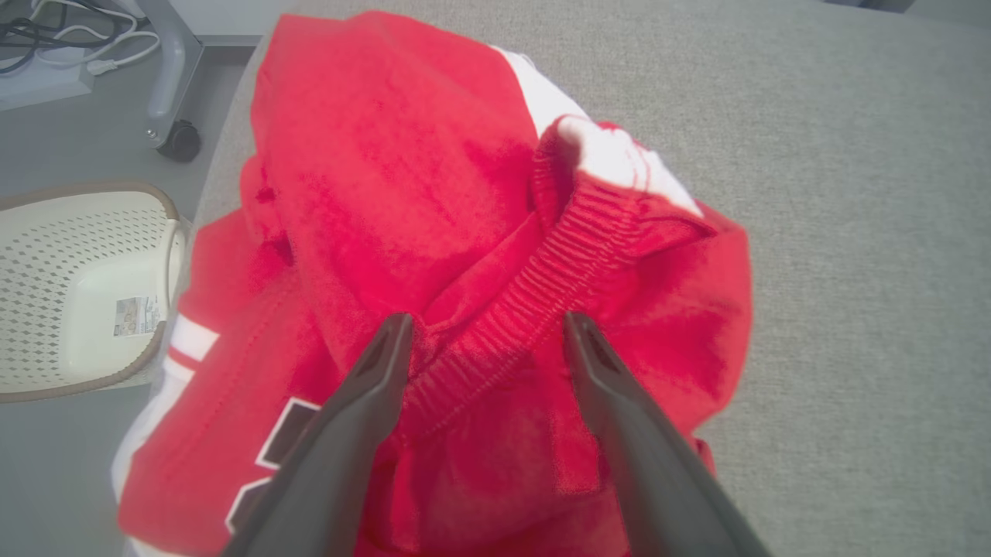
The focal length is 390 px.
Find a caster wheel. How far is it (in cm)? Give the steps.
Position in the image: (179, 143)
Edges: (172, 159), (193, 126)
Size in the image = √((193 - 172)² + (159 - 126)²) = 39 px
True size ≈ 6.1 cm
Depth = focal length × true size / size in the image = 390 × 6.1 / 39 = 61.0 cm
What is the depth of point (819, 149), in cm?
19.1
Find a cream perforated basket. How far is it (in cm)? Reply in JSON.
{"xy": [78, 287], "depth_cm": 51.4}
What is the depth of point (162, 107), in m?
0.545
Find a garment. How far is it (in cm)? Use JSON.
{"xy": [433, 194], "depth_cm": 10.7}
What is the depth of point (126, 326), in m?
0.502
